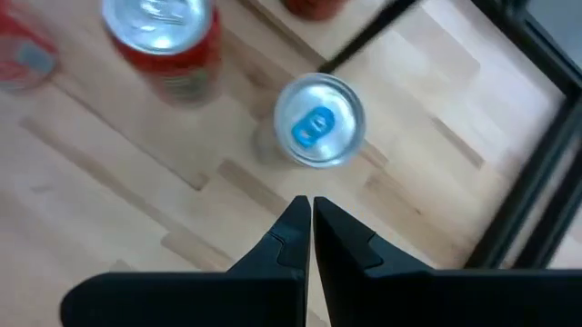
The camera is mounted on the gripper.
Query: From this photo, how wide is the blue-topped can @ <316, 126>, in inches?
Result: 2.1 inches
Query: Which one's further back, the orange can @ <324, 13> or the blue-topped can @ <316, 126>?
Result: the orange can
